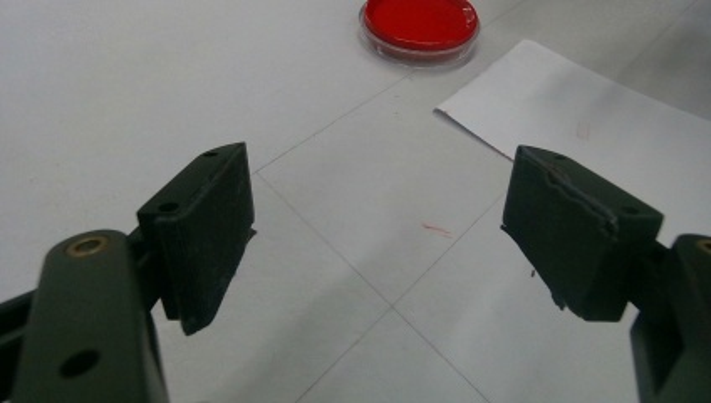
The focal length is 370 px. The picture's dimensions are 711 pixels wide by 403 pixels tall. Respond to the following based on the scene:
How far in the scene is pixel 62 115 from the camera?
19.7cm

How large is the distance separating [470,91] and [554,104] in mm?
50

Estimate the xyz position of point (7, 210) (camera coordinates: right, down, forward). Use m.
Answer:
(-0.156, 0.004, 0.162)

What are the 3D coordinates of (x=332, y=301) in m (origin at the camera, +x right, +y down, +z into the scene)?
(-0.009, 0.039, 0.144)

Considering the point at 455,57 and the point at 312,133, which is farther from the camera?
the point at 455,57

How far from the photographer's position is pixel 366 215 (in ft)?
0.549

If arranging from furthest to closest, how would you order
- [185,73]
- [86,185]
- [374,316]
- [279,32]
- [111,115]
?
[279,32] → [185,73] → [111,115] → [86,185] → [374,316]

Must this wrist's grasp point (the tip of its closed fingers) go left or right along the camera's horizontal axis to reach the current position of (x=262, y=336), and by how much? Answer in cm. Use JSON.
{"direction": "left", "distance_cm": 4.0}

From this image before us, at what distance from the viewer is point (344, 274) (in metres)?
0.151

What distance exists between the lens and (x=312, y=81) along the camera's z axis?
220mm

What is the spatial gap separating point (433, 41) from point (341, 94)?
0.228 ft

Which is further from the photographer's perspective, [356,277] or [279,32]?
[279,32]

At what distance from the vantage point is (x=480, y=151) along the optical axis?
19.2 cm

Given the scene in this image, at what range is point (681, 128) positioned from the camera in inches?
8.10

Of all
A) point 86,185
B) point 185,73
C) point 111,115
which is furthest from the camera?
point 185,73

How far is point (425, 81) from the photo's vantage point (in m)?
0.223

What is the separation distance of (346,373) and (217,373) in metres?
0.046

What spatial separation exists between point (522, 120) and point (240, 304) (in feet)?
0.578

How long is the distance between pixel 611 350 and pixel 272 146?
17.2 centimetres

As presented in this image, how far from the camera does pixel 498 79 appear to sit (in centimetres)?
22.5

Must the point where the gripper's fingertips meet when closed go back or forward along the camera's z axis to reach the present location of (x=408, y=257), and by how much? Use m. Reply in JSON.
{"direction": "forward", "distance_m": 0.048}

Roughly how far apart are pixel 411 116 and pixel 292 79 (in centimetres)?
7.6

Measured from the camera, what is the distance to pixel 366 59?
0.767ft

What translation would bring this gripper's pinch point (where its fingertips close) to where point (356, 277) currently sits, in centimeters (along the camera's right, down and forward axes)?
(-0.4, 3.6, 4.2)

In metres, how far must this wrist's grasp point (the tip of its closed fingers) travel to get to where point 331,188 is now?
0.070

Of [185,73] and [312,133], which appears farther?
[185,73]

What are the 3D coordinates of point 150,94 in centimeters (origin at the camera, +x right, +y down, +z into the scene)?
(-11.9, -6.2, 20.9)
